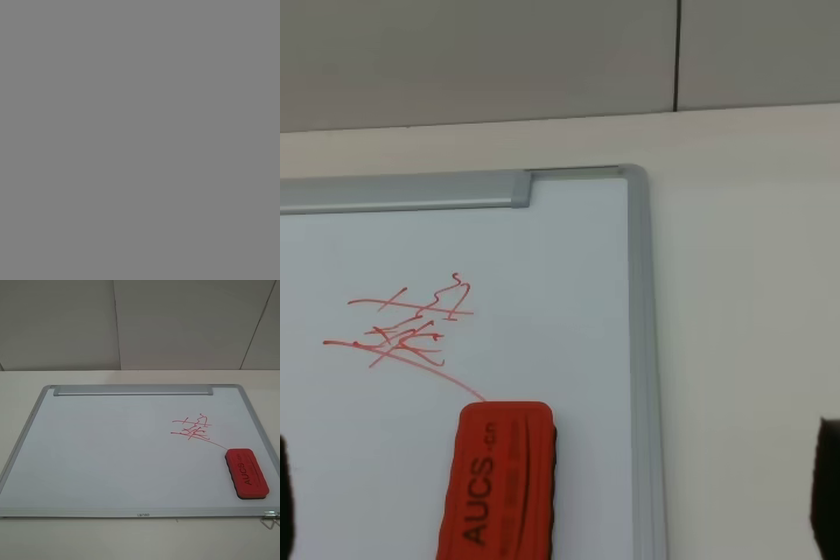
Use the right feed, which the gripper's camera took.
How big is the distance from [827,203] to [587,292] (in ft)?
0.66

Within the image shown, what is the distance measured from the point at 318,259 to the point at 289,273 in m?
0.03

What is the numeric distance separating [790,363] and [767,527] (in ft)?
0.37

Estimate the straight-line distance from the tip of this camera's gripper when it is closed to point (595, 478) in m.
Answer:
0.29

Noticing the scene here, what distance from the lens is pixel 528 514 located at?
14.36 inches

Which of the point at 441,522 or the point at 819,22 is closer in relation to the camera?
the point at 441,522

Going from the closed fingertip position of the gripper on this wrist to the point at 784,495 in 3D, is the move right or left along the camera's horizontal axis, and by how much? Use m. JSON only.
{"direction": "right", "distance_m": 0.121}

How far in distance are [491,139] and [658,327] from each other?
29.0 cm

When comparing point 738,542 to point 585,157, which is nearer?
point 738,542

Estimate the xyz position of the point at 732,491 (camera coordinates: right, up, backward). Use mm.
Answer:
(94, -115, -390)

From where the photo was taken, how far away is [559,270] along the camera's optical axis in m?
0.52

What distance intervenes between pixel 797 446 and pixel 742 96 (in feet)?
1.24

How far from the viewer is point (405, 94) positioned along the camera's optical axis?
27.07 inches

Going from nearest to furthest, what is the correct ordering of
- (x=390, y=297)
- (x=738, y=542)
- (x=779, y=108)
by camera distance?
(x=738, y=542) → (x=390, y=297) → (x=779, y=108)

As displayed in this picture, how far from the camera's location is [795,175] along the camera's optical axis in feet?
1.91

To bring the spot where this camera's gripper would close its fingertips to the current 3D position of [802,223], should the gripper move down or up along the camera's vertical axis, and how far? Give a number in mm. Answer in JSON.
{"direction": "up", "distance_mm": 74}

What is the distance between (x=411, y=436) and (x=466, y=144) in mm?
334

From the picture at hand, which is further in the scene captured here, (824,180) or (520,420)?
(824,180)

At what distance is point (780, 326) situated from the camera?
0.47 metres

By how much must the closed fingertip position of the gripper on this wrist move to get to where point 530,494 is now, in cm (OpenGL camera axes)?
(-1.5, -8.2, -25.3)

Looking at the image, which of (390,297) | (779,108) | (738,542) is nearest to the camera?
(738,542)

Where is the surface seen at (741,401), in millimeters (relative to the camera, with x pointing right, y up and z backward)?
(109, -73, -430)

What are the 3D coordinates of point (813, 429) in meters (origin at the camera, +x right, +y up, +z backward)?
(0.145, -0.086, -0.412)

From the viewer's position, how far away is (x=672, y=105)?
2.237 feet

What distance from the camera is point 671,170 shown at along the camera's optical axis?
1.986 ft

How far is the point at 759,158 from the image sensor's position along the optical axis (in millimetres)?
603

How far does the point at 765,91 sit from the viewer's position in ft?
2.19
